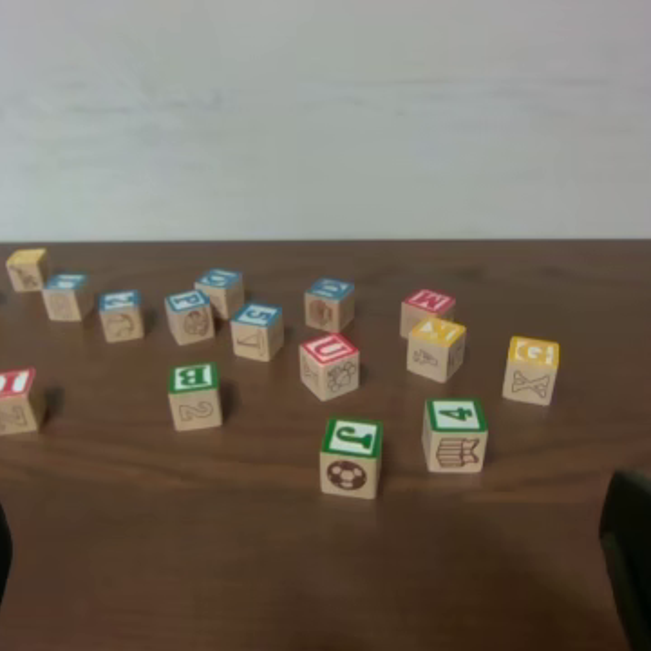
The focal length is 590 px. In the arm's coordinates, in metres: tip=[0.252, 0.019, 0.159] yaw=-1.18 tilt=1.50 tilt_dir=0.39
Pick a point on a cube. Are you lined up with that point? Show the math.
Cube: at (351, 449)
Spot straight below the gripper: below the image
Error right in the image ≈ 0.024 m
Error up in the image ≈ 0.173 m
Image right, in the arm's axes = (cos(yaw), sin(yaw)) = (cos(-1.18), sin(-1.18)) = (0.381, -0.925)
Image up, in the arm's axes = (-sin(yaw), cos(yaw)) = (0.925, 0.381)
Move = error right * image right + error up * image up = 0.024 * (0.381, -0.925) + 0.173 * (0.925, 0.381) = (0.169, 0.044) m
New position = tip + move = (0.252, 0.019) + (0.169, 0.044) = (0.421, 0.063) m
Distance to move = sqrt(0.169^2 + 0.044^2) = 0.175 m
Lined up (within 0.02 m)? 0.175 >= 0.02, so no
